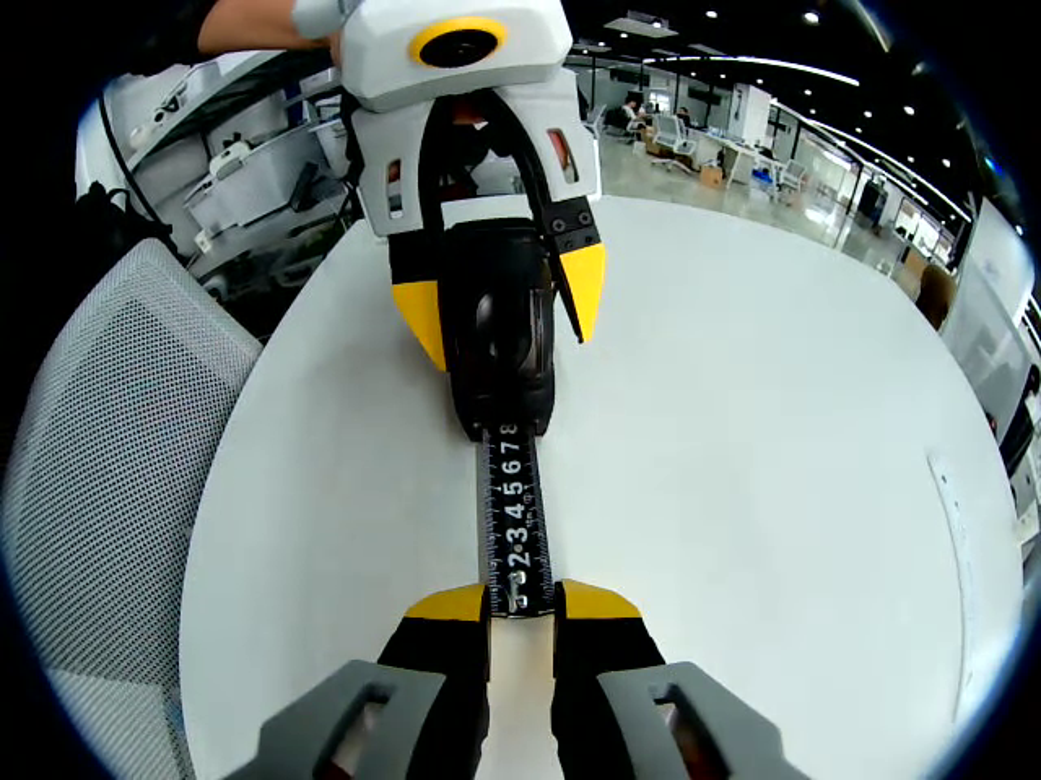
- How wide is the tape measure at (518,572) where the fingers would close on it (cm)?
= 2.3
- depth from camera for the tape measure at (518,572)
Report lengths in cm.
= 11.1
